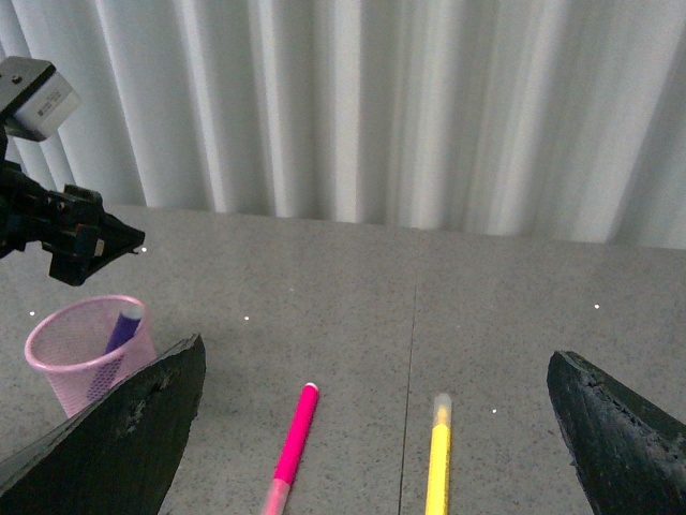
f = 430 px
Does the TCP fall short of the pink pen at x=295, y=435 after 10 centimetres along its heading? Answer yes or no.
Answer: yes
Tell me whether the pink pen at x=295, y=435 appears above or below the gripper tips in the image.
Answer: below
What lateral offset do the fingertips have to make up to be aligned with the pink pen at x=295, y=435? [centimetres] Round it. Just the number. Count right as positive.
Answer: -5
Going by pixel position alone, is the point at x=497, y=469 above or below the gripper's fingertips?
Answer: below
